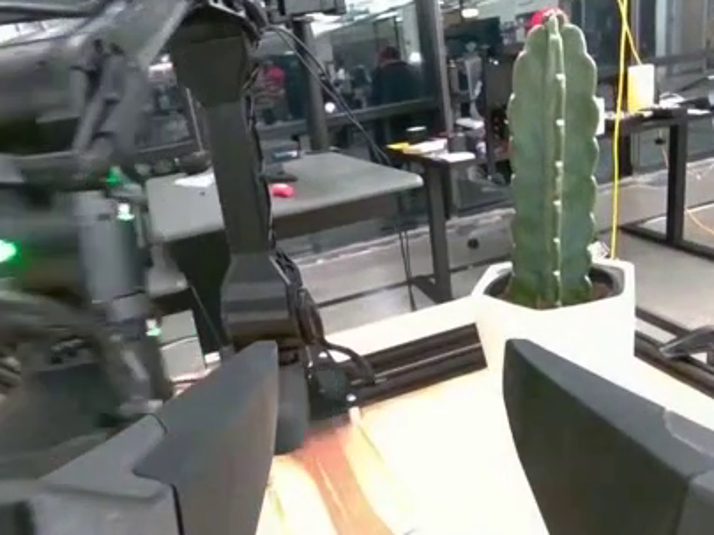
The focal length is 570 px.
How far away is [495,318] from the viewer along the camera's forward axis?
0.506 metres

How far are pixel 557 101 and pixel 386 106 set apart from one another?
332.3cm

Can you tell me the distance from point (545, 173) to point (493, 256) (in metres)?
3.012

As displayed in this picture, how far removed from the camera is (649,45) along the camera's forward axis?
4.118 metres

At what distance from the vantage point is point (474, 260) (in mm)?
3402

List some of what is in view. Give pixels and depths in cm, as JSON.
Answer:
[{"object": "potted cactus", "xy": [557, 143], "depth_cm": 45.8}]

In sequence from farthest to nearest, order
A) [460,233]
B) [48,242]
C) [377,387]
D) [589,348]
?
[460,233]
[377,387]
[589,348]
[48,242]

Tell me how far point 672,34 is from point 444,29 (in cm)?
176.1

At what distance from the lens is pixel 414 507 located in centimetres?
46.9

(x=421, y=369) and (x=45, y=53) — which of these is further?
(x=421, y=369)

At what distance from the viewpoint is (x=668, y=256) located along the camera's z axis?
3.103 metres

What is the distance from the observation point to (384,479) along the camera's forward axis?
0.505 m

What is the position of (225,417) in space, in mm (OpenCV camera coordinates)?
(-17, 19, 72)

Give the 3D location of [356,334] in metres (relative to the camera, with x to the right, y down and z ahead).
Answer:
(-0.001, 0.089, 0.766)

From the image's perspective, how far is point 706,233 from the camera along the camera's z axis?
3273mm

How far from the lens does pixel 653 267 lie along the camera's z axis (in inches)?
118.18

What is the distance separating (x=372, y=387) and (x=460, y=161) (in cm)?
212.8

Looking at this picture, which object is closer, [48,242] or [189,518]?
[189,518]
